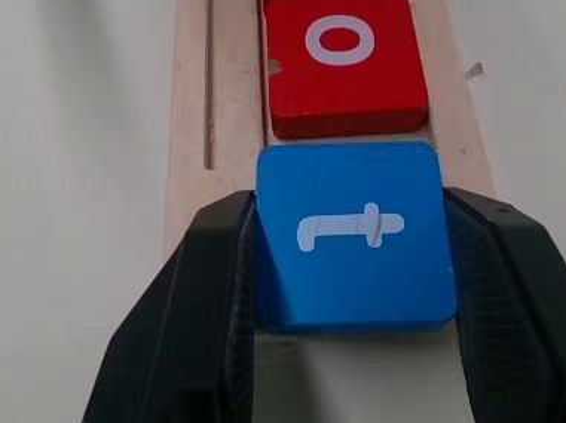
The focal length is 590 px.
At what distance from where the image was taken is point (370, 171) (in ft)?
0.309

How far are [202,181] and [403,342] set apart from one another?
47 millimetres

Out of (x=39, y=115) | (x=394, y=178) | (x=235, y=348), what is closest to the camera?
(x=235, y=348)

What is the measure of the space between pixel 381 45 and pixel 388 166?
3.0 cm

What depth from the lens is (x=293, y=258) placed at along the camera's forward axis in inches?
3.56

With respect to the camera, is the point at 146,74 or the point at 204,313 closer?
the point at 204,313

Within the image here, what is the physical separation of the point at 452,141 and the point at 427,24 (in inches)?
1.21

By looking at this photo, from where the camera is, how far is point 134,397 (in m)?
0.062

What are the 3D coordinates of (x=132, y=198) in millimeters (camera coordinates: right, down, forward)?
(-31, -3, 121)

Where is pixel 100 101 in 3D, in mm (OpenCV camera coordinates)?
(-41, -25, 131)

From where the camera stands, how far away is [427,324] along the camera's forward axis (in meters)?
0.087

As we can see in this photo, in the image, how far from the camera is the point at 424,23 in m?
0.127

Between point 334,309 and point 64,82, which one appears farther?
point 64,82

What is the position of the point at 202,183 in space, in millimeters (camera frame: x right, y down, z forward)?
(-15, -6, 114)

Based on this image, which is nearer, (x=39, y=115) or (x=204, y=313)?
(x=204, y=313)

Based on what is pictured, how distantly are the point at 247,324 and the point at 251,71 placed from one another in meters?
0.062

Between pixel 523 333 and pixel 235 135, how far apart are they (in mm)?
68

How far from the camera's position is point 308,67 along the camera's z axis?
110 millimetres

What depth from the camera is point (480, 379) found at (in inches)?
3.20

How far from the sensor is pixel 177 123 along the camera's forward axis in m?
0.121

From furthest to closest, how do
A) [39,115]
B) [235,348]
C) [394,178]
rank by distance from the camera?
1. [39,115]
2. [394,178]
3. [235,348]

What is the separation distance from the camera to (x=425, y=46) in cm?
12.5
